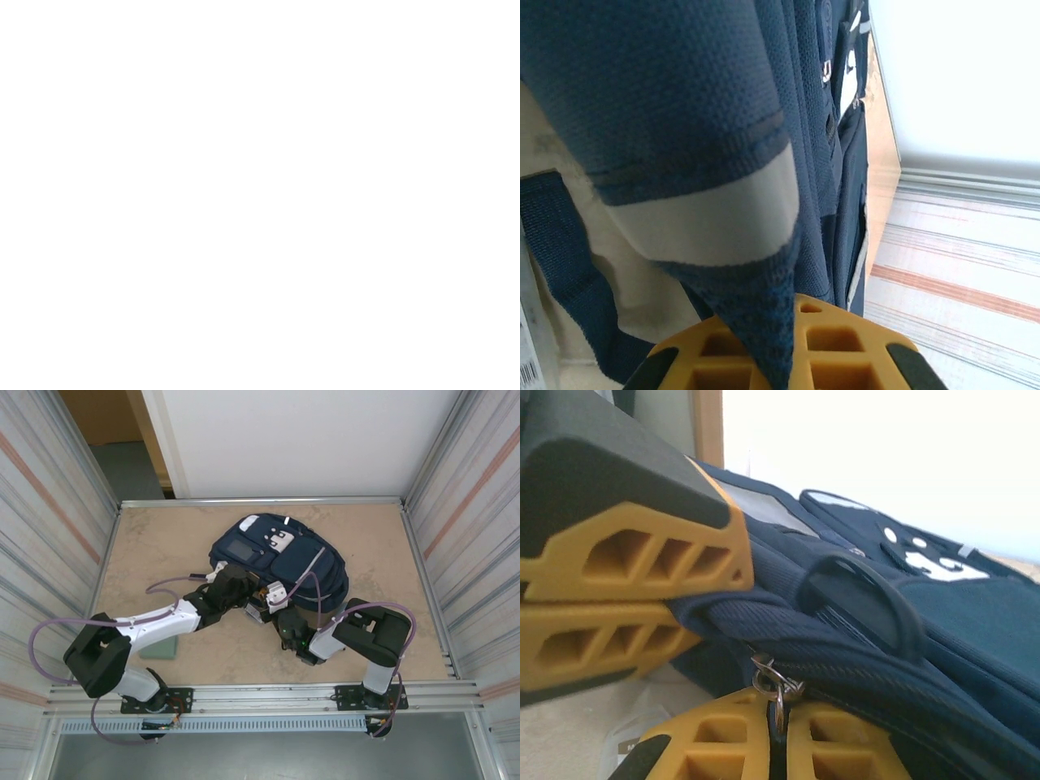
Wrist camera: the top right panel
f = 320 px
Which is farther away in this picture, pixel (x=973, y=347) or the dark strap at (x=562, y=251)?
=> pixel (x=973, y=347)
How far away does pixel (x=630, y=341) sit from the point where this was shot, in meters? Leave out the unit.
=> 0.186
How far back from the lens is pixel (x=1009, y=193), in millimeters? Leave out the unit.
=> 674
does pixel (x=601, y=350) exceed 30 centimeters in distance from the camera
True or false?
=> false
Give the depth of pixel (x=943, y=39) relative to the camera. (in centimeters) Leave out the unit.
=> 50.8
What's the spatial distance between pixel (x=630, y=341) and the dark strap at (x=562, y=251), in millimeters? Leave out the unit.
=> 68
